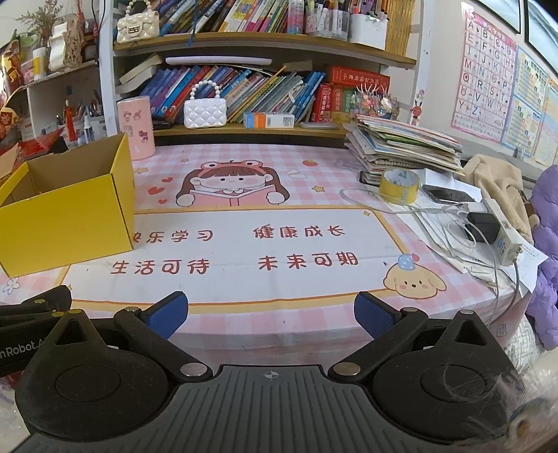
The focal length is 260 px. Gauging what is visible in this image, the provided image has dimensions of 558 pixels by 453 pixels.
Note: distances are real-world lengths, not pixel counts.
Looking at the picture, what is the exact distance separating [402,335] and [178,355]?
6.6 cm

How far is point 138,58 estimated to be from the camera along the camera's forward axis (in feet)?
2.013

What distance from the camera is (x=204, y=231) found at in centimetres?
37.0

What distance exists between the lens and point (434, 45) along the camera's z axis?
2.459 feet

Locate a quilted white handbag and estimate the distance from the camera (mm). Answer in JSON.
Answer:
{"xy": [205, 112], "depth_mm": 665}

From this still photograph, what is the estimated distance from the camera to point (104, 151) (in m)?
0.402

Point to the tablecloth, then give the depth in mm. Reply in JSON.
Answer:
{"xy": [244, 244], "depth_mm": 354}

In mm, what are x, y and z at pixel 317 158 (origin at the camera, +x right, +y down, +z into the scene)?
(122, -188, 643)

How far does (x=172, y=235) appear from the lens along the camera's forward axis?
0.359 metres

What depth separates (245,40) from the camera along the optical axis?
24.12 inches

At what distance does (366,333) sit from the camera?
251mm

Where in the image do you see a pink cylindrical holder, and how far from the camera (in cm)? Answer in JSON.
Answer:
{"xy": [137, 127], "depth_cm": 54.5}

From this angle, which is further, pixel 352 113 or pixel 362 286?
pixel 352 113

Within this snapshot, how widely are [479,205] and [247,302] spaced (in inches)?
20.40

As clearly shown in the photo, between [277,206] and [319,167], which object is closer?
[277,206]

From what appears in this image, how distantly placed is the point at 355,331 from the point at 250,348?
0.362 feet

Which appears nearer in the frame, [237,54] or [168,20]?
[168,20]

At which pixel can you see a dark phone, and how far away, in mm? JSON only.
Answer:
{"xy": [446, 195], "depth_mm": 510}

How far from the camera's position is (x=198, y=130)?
68.6 cm

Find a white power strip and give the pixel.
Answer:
(502, 233)

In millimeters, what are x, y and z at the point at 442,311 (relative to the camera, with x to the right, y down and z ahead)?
(218, 101, 266)

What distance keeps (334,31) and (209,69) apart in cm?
37.7
